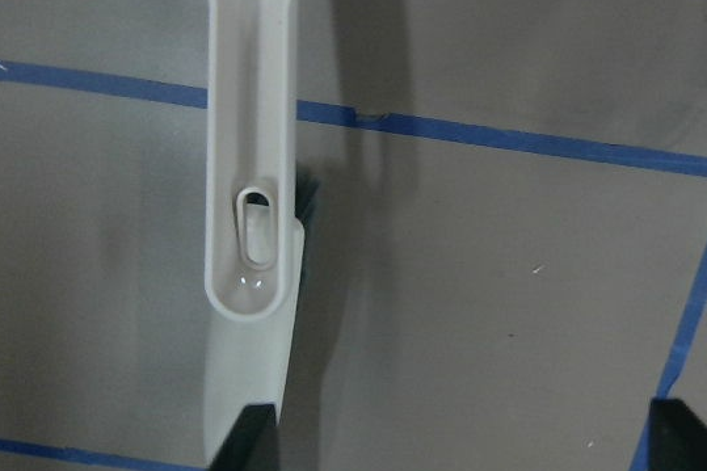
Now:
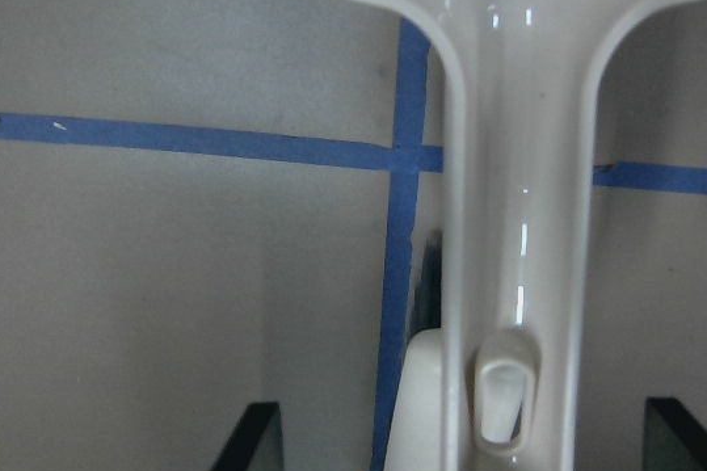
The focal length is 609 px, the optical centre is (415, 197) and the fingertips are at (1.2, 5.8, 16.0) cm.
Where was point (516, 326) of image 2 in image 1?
[268, 176]
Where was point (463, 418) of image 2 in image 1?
[232, 239]
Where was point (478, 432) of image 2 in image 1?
[243, 250]
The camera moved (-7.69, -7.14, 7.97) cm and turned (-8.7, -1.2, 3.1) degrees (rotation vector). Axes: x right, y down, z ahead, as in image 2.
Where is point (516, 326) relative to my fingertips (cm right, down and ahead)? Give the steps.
In image 1: (268, 176)
Lens distortion: small
Corrected for the turn = (268, 176) rotated by (8.7, 1.2, -3.1) degrees = (276, 90)
Shift in x = 276 - 516 = -240 px
Pixels from centre = 276 - 415 = -139 px
Depth = (focal length * move right - pixels from centre * move ahead) / shift = (609 * (-7.69) - (-139) * 7.97) / (-240) = (-4683.21 - (-1107.83)) / (-240) = -3575.38 / (-240) = 14.9 cm
Right of the camera = (x - centre x) * depth / focal length = (516 - 415) * 14.9 / 609 = 2.5 cm
Down from the camera = (y - centre y) * depth / focal length = (326 - 197) * 14.9 / 609 = 3.2 cm
Offset = (right, down, depth) - fingertips = (2.5, 3.2, 14.9) - (1.2, 5.8, 16.0) = (1.3, -2.6, -1.1) cm
If I closed now, would that point be between the fingertips? no
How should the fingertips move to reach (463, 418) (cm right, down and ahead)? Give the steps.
In image 1: (232, 239)
Lens distortion: small
Corrected for the turn = (232, 239) rotated by (8.7, 1.2, -3.1) degrees = (246, 156)
Shift in y = 156 - 418 = -262 px
Pixels from centre = 156 - 197 = -41 px
Depth = (focal length * move down - pixels from centre * move ahead) / shift = (609 * (-7.14) - (-41) * 7.97) / (-262) = (-4348.26 - (-326.77)) / (-262) = -4021.49 / (-262) = 15.3 cm
Right of the camera = (x - centre x) * depth / focal length = (463 - 415) * 15.3 / 609 = 1.2 cm
Down from the camera = (y - centre y) * depth / focal length = (418 - 197) * 15.3 / 609 = 5.6 cm
Offset = (right, down, depth) - fingertips = (1.2, 5.6, 15.3) - (1.2, 5.8, 16.0) = (0.0, -0.2, -0.7) cm
If I closed now, would that point be between the fingertips? yes
